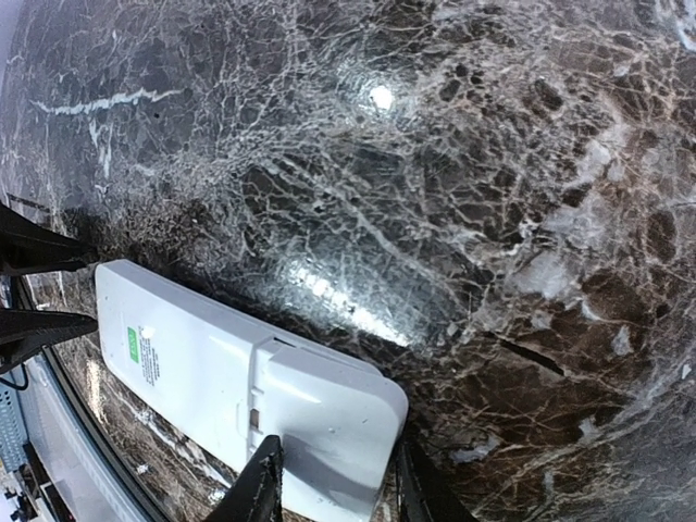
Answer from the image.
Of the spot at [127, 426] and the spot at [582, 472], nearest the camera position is the spot at [582, 472].
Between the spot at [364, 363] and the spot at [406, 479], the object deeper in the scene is the spot at [364, 363].
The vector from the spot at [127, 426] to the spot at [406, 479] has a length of 19.7 centimeters.
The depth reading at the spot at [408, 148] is 8.5 centimeters.
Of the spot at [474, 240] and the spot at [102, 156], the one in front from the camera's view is the spot at [474, 240].
